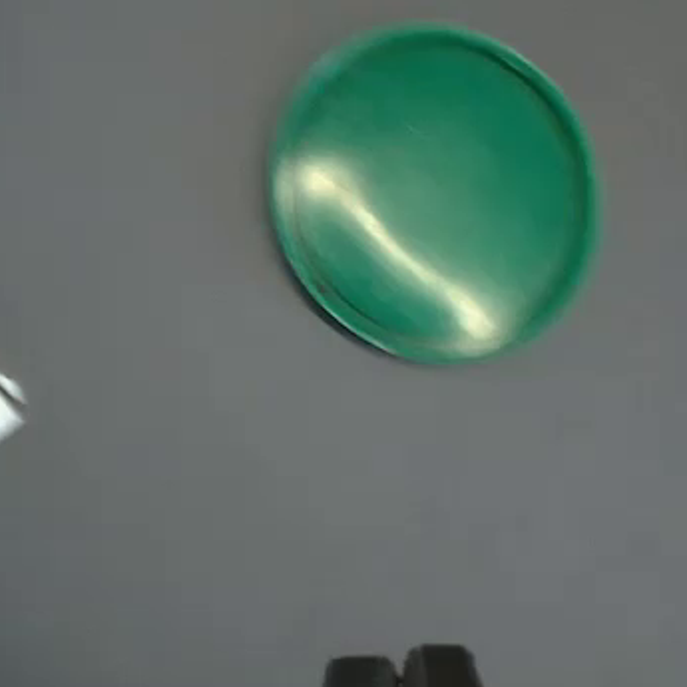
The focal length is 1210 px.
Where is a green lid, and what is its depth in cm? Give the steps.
Pixel: (435, 192)
Edge pixels: (433, 26), (433, 361)
Span in the image = 361 - 26 = 335 px
Actual span ≈ 8.7 cm
Distance = focal length * actual span / span in the image = 1210 * 8.7 / 335 = 31.4 cm
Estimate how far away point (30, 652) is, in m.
0.299
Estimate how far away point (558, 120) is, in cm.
32.6
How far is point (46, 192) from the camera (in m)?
0.307
